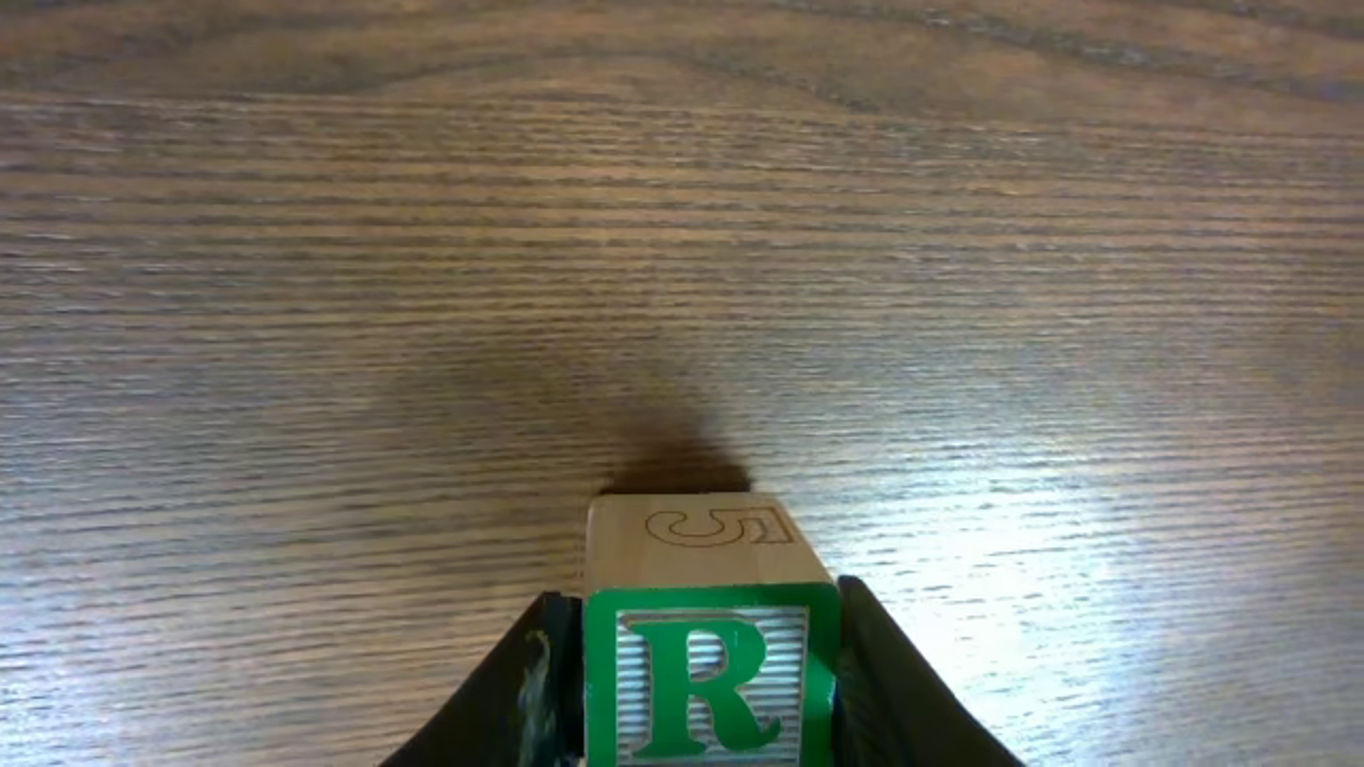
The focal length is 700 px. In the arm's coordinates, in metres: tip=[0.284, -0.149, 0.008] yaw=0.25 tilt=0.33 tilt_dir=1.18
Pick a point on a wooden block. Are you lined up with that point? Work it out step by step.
Wooden block: at (712, 593)
Where the gripper would land: (676, 629)
Error right in the picture ≈ 0.001 m
Error up in the picture ≈ 0.014 m
Picture right, in the arm's axes = (cos(yaw), sin(yaw)) = (cos(0.25), sin(0.25)) = (0.969, 0.247)
Picture up, in the arm's axes = (-sin(yaw), cos(yaw)) = (-0.247, 0.969)
Move = error right × picture right + error up × picture up = 0.001 × (0.969, 0.247) + 0.014 × (-0.247, 0.969) = (-0.002, 0.014) m
Target = tip + move = (0.284, -0.149) + (-0.002, 0.014) = (0.282, -0.135) m
Length of the move = √((-0.002)² + 0.014²) = 0.014 m
Lined up (within 0.02 m)? 0.014 < 0.02, so yes
